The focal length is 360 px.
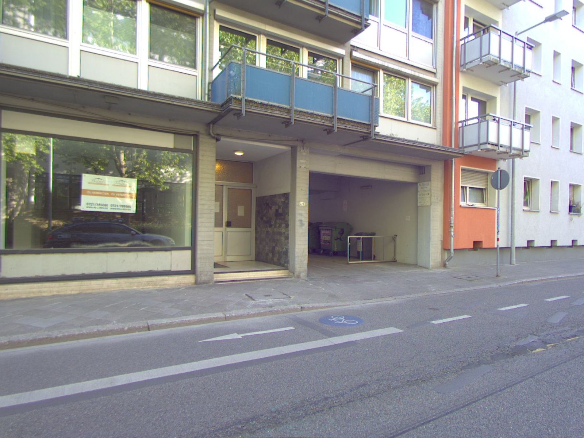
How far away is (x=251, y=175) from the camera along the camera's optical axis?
37.9 ft

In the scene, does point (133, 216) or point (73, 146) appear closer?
point (73, 146)

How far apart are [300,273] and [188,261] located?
2920mm

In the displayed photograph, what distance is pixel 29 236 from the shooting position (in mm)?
11103

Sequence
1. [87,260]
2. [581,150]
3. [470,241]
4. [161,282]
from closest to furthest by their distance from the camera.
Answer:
1. [87,260]
2. [161,282]
3. [470,241]
4. [581,150]

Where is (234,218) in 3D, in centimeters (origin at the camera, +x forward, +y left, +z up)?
(1124, 178, 1)

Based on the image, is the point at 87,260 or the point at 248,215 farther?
the point at 248,215

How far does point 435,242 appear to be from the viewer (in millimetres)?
12230

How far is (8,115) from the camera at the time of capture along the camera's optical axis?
6567 mm

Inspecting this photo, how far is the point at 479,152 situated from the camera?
12.8 metres

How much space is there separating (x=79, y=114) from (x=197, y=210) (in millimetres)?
2920

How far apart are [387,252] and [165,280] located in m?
8.83

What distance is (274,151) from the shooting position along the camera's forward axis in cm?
1033

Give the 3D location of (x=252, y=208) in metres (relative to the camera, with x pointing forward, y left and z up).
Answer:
(11.54, 1.25, 0.31)

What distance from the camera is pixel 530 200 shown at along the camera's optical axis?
50.3 feet

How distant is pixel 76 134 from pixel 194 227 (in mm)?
2893

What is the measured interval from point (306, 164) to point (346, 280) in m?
3.33

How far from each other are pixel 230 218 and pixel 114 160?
3.54 metres

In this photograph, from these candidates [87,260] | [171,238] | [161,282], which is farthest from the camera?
[171,238]

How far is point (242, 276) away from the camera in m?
9.01

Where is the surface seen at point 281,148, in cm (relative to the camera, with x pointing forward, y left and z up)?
(979, 29, 185)

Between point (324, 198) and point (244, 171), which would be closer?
point (244, 171)

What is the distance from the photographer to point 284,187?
9.86m
